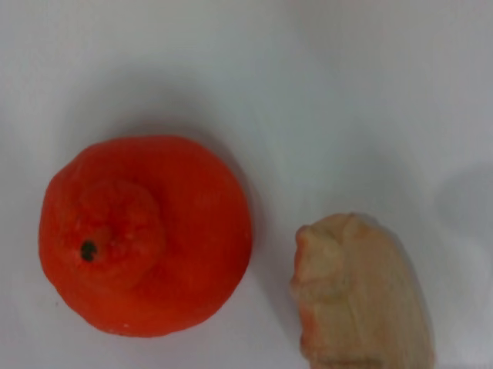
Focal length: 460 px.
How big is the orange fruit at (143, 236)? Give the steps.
Actual size ≈ 7.8 cm
Endpoints: (38, 236), (251, 236)
Apparent size = 251 − 38 = 213 px
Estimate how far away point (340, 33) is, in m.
0.20
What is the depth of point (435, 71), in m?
0.19
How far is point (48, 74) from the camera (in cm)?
20.4
